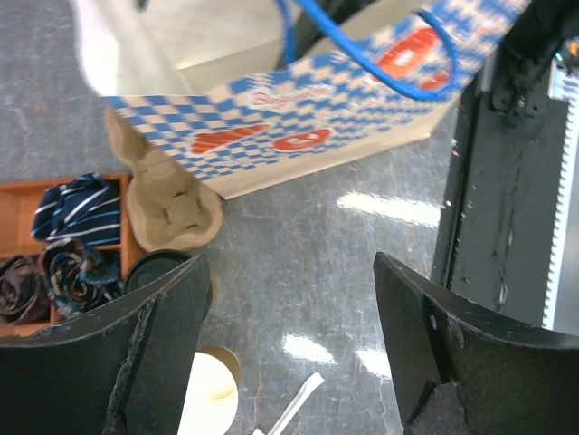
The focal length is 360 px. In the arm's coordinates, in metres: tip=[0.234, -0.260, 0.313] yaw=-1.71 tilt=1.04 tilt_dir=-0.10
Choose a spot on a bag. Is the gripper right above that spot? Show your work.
Bag: at (250, 127)
Where the gripper would land: (311, 271)
Offset right in the picture: about -0.034 m
Offset up in the picture: about 0.095 m
Picture right, in the arm's axes = (cos(yaw), sin(yaw)) = (cos(-1.71), sin(-1.71)) = (-0.139, -0.990)
Picture up, in the arm's axes = (-sin(yaw), cos(yaw)) = (0.990, -0.139)
Move = offset right * picture right + offset up * picture up = -0.034 * (-0.139, -0.990) + 0.095 * (0.990, -0.139) = (0.099, 0.020) m
Target = tip + move = (0.234, -0.260) + (0.099, 0.020) = (0.333, -0.240) m
Length of the move = sqrt(0.099^2 + 0.020^2) = 0.101 m
Lined up (within 0.02 m)? 0.101 >= 0.02, so no
